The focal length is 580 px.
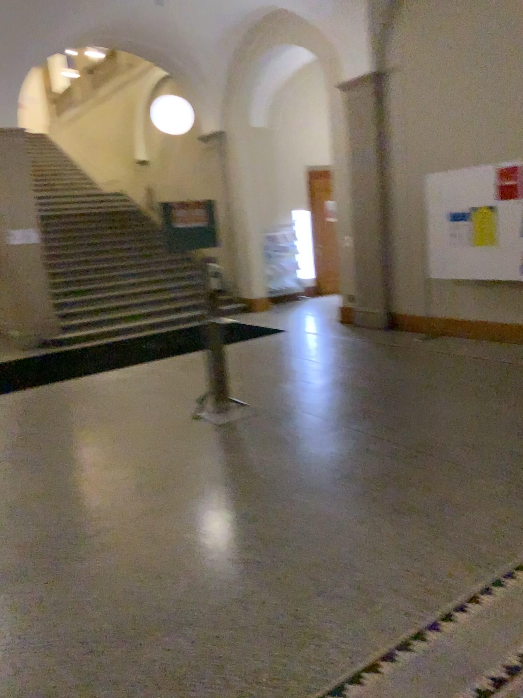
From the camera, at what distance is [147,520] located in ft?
10.5

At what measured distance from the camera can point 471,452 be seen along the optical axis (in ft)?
12.2

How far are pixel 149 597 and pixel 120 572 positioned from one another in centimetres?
27

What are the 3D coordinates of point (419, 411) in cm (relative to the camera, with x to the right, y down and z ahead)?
(124, 55, 451)

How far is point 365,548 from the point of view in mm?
2736

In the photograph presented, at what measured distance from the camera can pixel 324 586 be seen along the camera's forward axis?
248 cm

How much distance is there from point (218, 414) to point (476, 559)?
8.69 ft

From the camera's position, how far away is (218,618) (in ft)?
7.63

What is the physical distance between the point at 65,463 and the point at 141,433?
2.20 feet

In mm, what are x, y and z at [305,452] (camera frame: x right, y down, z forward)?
(306, 759, 3943)

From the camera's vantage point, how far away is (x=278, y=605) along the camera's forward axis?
7.81 feet

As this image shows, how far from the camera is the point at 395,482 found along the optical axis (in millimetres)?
3373

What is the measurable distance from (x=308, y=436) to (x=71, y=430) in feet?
6.65

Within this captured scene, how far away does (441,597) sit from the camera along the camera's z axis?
2348 millimetres

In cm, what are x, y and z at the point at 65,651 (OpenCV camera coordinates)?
(-75, 119, 222)

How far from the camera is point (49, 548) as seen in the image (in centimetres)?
301

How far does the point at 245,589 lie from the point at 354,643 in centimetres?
56
